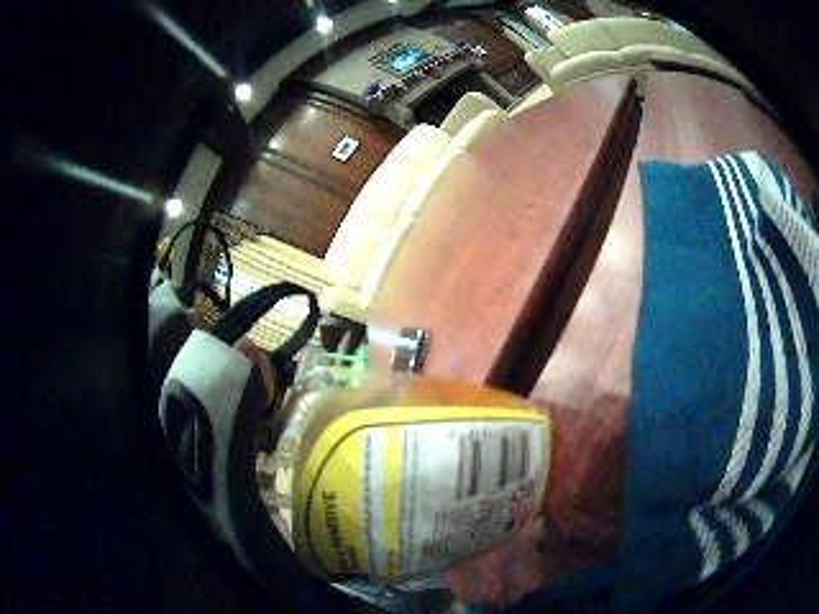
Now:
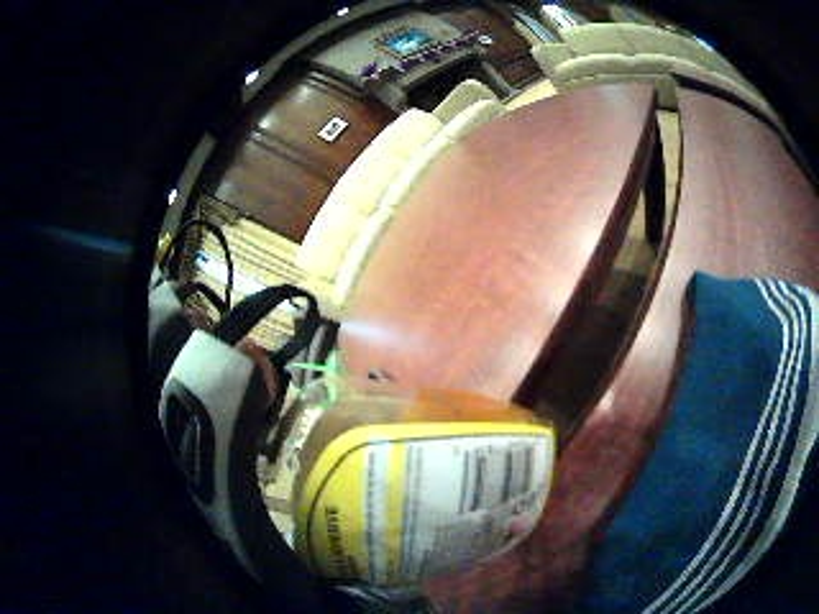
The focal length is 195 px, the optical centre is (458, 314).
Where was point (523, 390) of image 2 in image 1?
[537, 304]
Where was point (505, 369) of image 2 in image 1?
[521, 292]
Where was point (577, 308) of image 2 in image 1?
[570, 242]
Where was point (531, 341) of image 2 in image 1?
[538, 268]
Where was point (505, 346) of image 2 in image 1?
[520, 278]
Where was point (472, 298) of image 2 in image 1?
[491, 257]
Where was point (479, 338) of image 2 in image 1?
[499, 280]
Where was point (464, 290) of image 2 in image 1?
[485, 254]
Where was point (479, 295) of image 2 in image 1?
[497, 253]
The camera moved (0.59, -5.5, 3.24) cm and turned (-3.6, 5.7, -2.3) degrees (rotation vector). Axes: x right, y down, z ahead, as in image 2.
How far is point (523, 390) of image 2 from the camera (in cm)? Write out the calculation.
Same point in image 1: (537, 304)
Lens distortion: small
Without the rotation = (537, 304) rotated by (3.6, -5.7, 2.3) degrees = (516, 295)
Shift in y = 295 − 390 = -95 px
Pixels from centre = 295 − 314 = -19 px
Depth = (focal length × move down − pixels from centre × move ahead) ÷ shift = (195 × (-5.5) − (-19) × 3.24) ÷ (-95) = (-1072.5 − (-61.56)) ÷ (-95) = -1010.94 ÷ (-95) = 10.6 cm
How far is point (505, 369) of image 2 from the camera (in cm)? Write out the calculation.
Same point in image 1: (521, 292)
Lens distortion: small
Without the rotation = (521, 292) rotated by (3.6, -5.7, 2.3) degrees = (502, 282)
Shift in y = 282 − 369 = -87 px
Pixels from centre = 282 − 314 = -32 px
Depth = (focal length × move down − pixels from centre × move ahead) ÷ shift = (195 × (-5.5) − (-32) × 3.24) ÷ (-87) = (-1072.5 − (-103.68)) ÷ (-87) = -968.82 ÷ (-87) = 11.1 cm
